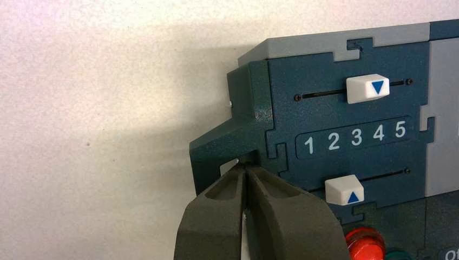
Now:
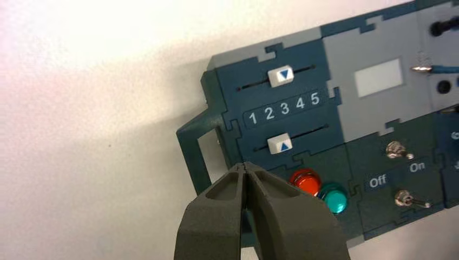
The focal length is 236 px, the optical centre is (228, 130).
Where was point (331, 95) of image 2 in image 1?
[423, 127]
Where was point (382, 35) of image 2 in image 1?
out of view
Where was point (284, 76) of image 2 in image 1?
[377, 90]
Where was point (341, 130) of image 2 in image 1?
[424, 178]
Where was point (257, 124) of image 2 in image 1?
[314, 155]
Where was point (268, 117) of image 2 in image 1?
[331, 146]
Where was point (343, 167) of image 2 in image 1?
[416, 229]
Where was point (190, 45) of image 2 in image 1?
[220, 24]
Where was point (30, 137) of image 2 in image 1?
out of view
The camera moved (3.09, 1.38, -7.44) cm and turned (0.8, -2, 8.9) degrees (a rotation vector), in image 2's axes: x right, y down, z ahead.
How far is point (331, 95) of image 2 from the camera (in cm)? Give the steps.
Match in image 1: (423, 127)
Lens distortion: small
Without the rotation = (423, 127) rotated by (-0.8, 2, -8.9) degrees = (434, 99)
Shift in x = 434 − 331 = 103 px
Pixels from centre = 434 − 228 = 206 px
Depth = (focal length × move right − pixels from centre × move ahead) ÷ shift = (236 × 3.09 − 206 × (-7.44)) ÷ 103 = (729.24 − (-1532.64)) ÷ 103 = 2261.88 ÷ 103 = 22.0 cm
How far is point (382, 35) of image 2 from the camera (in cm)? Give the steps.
Match in image 1: out of view, so can't triangulate
Depth ≈ 21.7 cm
